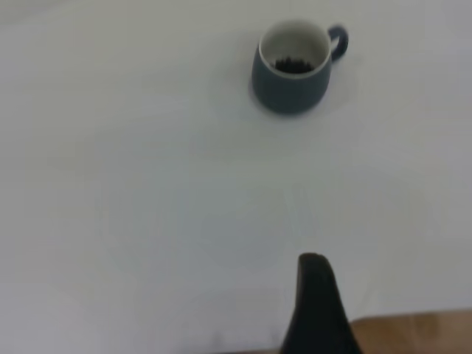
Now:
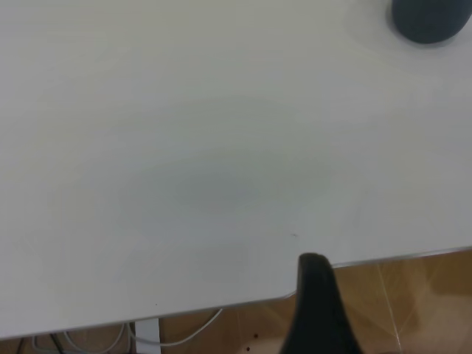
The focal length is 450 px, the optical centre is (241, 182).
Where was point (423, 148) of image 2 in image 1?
[460, 205]
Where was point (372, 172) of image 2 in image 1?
[407, 227]
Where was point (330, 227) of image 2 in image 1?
[363, 281]
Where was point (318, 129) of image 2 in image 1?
[356, 179]
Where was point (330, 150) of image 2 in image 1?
[367, 202]
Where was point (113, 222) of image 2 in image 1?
[155, 262]
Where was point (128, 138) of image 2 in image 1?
[172, 179]
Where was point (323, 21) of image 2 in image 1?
[367, 66]
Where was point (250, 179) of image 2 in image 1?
[287, 227]
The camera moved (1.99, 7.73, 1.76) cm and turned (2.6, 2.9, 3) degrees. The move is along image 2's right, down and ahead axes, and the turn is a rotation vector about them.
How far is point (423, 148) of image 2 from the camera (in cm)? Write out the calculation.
Match in image 1: (460, 205)
Lens distortion: small
With the camera's turn undone = (460, 205) rotated by (-2.6, -2.9, -3) degrees = (434, 214)
Parallax in y = 214 - 148 = 66 px
Pixels from centre = 214 - 182 = 32 px
Depth = (focal length × move down - pixels from centre × move ahead) / parallax = (450 × 7.73 - 32 × 1.76) / 66 = (3478.5 - 56.32) / 66 = 3422.18 / 66 = 51.9 cm
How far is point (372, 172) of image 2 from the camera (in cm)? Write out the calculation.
Match in image 1: (407, 227)
Lens distortion: small
With the camera's turn undone = (407, 227) rotated by (-2.6, -2.9, -3) degrees = (385, 239)
Parallax in y = 239 - 172 = 67 px
Pixels from centre = 239 - 182 = 57 px
Depth = (focal length × move down - pixels from centre × move ahead) / parallax = (450 × 7.73 - 57 × 1.76) / 67 = (3478.5 - 100.32) / 67 = 3378.18 / 67 = 50.4 cm
